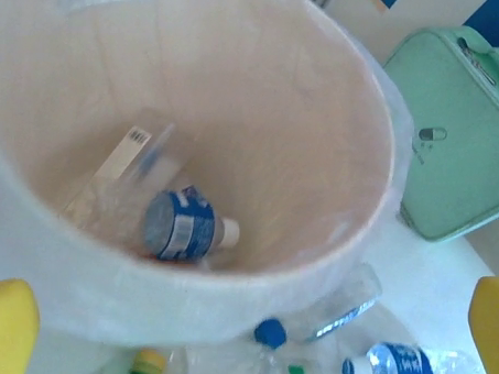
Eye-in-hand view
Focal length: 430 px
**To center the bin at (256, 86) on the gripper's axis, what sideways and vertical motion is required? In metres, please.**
Right: 0.006m and down: 0.060m

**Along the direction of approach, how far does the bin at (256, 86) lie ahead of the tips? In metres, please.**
0.323m

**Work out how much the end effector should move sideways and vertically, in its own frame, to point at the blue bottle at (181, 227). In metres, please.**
Left: 0.061m and down: 0.166m

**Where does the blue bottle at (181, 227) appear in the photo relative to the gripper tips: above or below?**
Above

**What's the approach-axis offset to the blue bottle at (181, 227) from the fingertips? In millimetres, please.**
246mm

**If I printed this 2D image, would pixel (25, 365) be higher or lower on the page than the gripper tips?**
Lower

